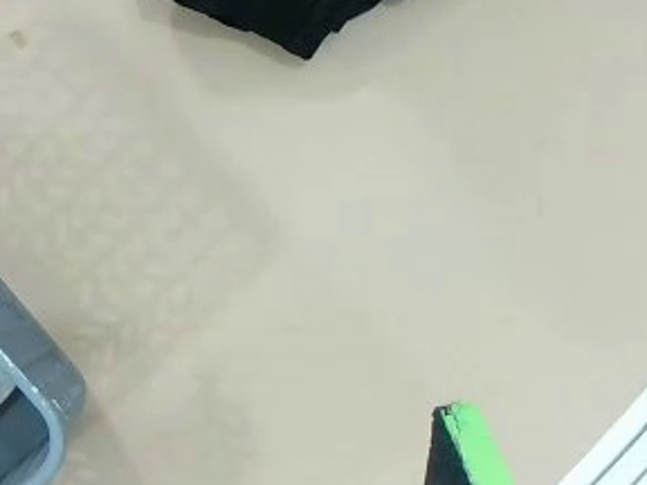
1. What's the 3D distance pixel (533, 218) to pixel (580, 236)? Give it in cm. No need to be exact.
3 centimeters
2. Camera-to-pixel (378, 396) range? Give it in cm. No need to be exact.
45 centimeters
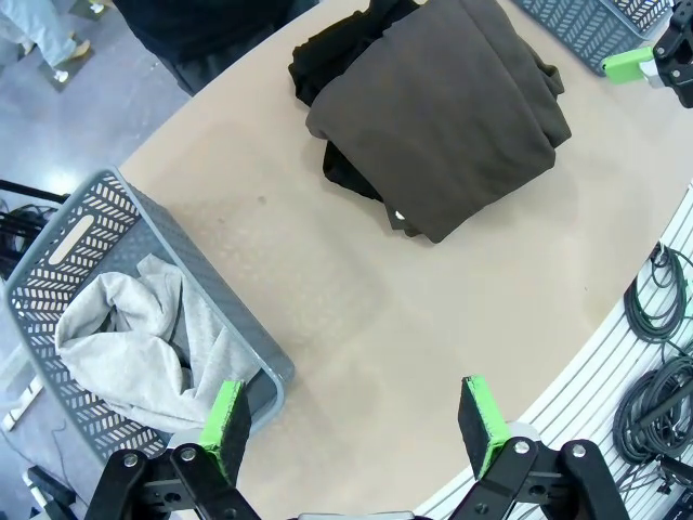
3. What's the 3D distance pixel (336, 203) to pixel (617, 102)? Give it in cm. No need to be exact.
46 centimeters
4. Camera-to-pixel (626, 401) range? Give it in cm. No need to be exact.
54 centimeters
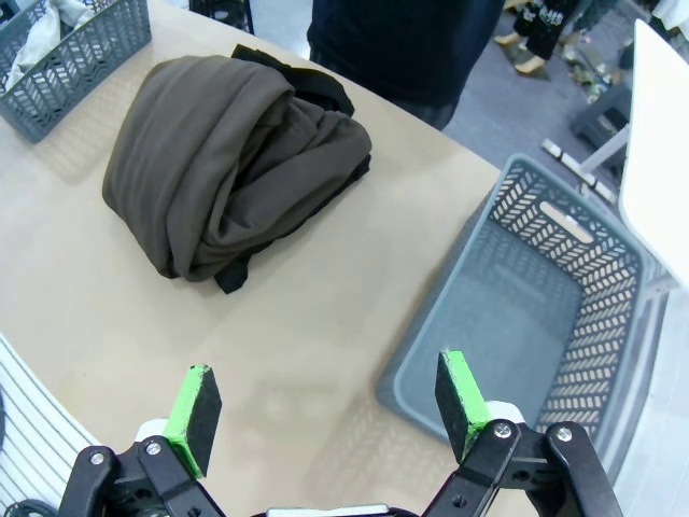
5. What's the 3D distance pixel (127, 320) to pixel (553, 436)? Give it in cm. No need to be exact.
44 centimeters
6. Camera-to-pixel (127, 320) range? Give it in cm. No need to be exact.
40 centimeters
